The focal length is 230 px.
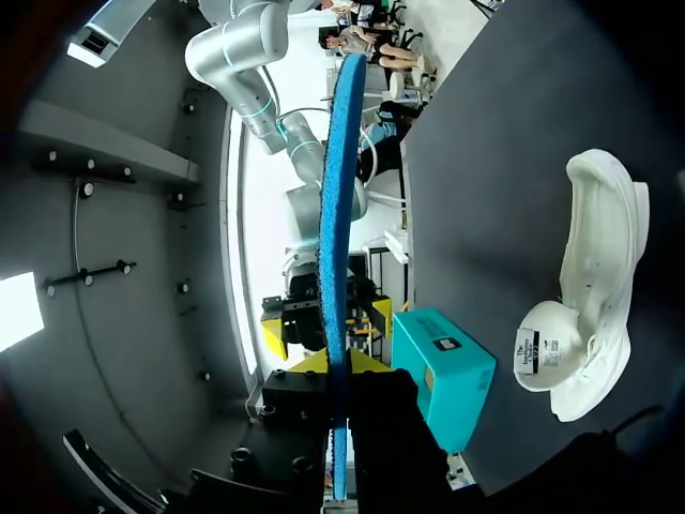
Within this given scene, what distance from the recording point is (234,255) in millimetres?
2873

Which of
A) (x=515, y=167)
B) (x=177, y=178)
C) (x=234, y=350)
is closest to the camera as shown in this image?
(x=515, y=167)

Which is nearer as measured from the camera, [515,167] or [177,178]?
[515,167]

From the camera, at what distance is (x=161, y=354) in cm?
194.4

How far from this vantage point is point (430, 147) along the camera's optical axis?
1.972 feet

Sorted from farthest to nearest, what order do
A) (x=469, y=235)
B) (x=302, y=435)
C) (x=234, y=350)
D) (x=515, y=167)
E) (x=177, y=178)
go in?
(x=234, y=350) > (x=177, y=178) > (x=469, y=235) > (x=515, y=167) > (x=302, y=435)

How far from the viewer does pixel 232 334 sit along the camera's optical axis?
117.25 inches

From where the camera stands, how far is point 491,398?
1.064 feet

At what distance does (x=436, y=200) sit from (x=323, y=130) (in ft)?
9.64

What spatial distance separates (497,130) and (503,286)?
291mm

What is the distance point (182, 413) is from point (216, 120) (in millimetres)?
4273

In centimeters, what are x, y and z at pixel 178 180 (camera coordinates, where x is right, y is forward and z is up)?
(-213.7, 227.0, 107.9)

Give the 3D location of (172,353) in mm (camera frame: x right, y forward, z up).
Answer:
(-2192, 2176, -1194)

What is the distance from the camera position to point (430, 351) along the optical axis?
422mm

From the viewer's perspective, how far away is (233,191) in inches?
110.90

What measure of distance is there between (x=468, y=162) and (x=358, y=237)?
263.1 centimetres

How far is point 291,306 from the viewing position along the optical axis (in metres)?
0.25

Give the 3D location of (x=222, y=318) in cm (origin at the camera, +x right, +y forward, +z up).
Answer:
(-174.0, 292.9, -82.3)

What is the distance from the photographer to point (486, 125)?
0.31 meters

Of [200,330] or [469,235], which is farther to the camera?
[200,330]

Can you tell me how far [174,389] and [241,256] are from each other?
86.29 inches

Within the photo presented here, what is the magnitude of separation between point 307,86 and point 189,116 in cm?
196.5

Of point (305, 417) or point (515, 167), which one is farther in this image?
point (515, 167)
